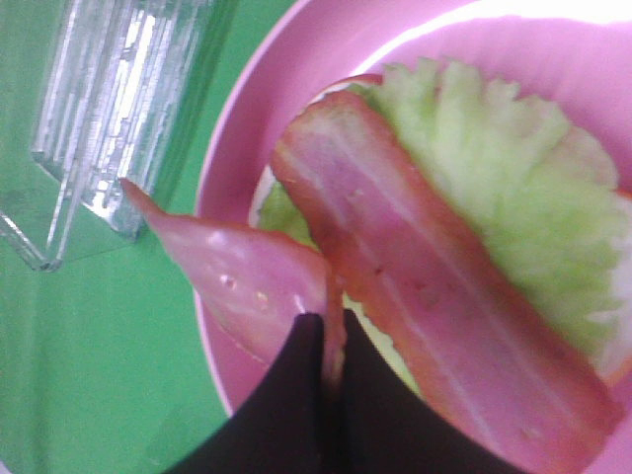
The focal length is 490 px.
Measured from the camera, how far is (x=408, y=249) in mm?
149

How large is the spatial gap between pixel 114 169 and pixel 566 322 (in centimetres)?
23.2

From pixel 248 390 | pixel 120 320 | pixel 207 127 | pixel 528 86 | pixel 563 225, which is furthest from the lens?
pixel 120 320

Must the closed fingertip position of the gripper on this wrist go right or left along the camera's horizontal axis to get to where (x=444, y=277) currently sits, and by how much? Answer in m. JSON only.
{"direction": "right", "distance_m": 0.037}

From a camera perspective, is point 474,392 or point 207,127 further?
point 207,127

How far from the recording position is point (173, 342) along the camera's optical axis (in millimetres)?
255

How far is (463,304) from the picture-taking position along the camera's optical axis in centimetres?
14.2

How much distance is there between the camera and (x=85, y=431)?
0.987 ft

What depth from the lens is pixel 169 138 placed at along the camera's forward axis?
24.9cm

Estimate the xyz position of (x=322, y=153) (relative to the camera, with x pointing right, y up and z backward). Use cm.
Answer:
(0.2, 2.2, -16.3)

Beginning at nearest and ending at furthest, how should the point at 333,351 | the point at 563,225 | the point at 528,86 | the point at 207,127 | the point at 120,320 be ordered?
the point at 333,351
the point at 563,225
the point at 528,86
the point at 207,127
the point at 120,320

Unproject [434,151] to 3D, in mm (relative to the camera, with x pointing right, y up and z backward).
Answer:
(36, 21, -150)

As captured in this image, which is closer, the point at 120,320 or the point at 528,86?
the point at 528,86

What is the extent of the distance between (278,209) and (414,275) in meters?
0.054

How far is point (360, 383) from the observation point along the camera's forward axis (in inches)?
3.32

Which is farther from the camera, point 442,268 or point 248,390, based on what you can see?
point 248,390

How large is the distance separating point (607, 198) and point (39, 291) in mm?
323

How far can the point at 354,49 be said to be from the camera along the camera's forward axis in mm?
179

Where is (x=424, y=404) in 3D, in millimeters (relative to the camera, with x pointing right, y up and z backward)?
(17, -29, -78)

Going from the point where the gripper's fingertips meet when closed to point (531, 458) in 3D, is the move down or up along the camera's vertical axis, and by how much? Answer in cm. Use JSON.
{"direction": "down", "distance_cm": 3.4}

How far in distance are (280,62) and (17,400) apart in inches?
12.32

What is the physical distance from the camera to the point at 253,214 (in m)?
0.184

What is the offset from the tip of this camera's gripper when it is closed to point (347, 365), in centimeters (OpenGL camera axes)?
(0.5, 0.5, 3.0)

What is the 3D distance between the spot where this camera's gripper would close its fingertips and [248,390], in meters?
0.084

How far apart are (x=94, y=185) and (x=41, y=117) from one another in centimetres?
6.9

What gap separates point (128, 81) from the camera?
0.262 metres

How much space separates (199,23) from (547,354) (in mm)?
200
